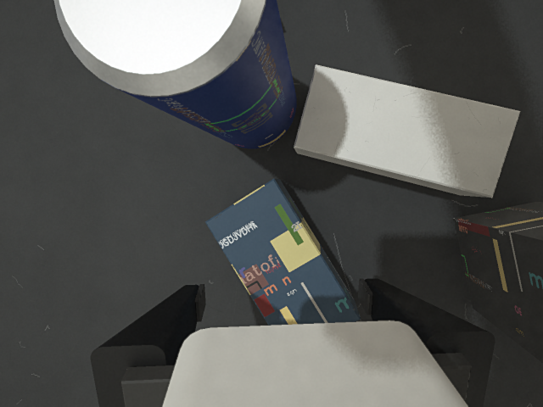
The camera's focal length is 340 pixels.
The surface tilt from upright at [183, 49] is 90°.
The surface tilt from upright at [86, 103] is 90°.
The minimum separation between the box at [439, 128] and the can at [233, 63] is 0.3 inches.
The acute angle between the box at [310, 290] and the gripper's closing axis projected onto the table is 59°.
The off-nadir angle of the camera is 8°.
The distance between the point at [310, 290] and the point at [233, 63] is 5.1 inches.
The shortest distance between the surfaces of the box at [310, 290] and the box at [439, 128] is 0.7 inches.
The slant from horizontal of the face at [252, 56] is 90°.
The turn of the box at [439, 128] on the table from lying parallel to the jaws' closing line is 16°.
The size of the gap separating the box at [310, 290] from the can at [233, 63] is 0.8 inches.
